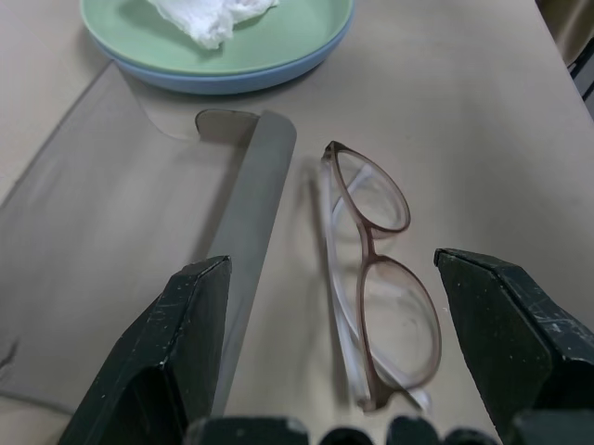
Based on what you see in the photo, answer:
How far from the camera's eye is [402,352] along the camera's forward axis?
14.4 centimetres

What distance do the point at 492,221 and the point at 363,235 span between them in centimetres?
6.9

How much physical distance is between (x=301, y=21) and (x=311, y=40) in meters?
0.023

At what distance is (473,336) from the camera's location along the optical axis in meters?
0.084

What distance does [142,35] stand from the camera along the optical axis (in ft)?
0.799

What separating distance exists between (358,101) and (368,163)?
0.055 metres

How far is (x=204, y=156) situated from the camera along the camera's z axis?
20.3 cm

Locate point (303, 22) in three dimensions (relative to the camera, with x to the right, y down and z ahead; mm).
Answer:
(5, -150, 269)

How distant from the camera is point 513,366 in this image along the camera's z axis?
2.68 inches

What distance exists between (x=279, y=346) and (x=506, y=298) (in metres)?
0.098

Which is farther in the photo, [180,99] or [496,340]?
[180,99]

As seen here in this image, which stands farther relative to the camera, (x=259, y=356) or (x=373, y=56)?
(x=373, y=56)

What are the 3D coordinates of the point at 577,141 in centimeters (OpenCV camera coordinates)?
(17.5, -5.2, 22.5)

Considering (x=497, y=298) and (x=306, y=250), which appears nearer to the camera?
(x=497, y=298)

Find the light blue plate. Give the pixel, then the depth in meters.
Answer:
[205, 86], 0.207 meters

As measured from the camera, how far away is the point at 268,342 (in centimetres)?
14.9

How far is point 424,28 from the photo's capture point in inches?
11.18

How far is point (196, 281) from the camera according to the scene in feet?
0.250
